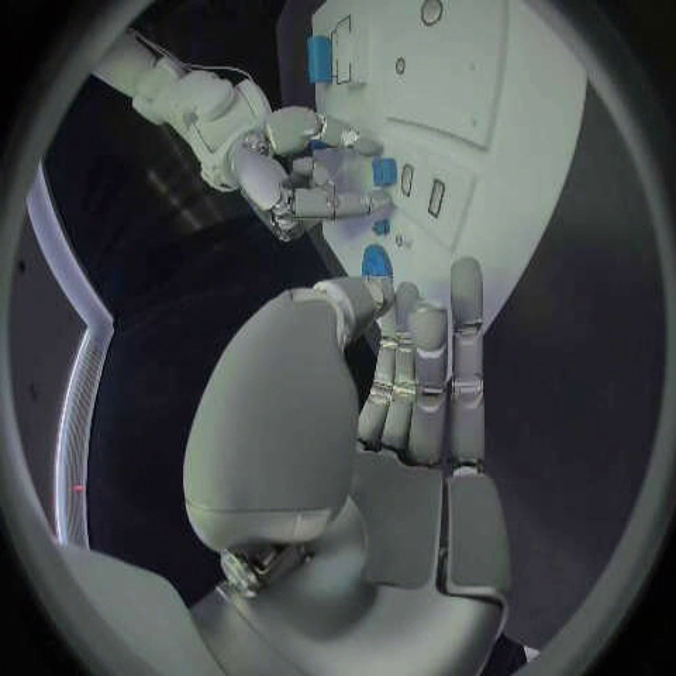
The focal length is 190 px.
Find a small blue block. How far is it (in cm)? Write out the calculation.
Location: (383, 168)
Opposite edges: (384, 158), (384, 185)
Apparent size = 185 - 158 = 27 px
True size: about 2.2 cm
Depth = focal length * true size / apparent size = 190 * 2.2 / 27 = 15.5 cm
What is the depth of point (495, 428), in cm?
13.7
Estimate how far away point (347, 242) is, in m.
0.33
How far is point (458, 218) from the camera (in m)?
0.11
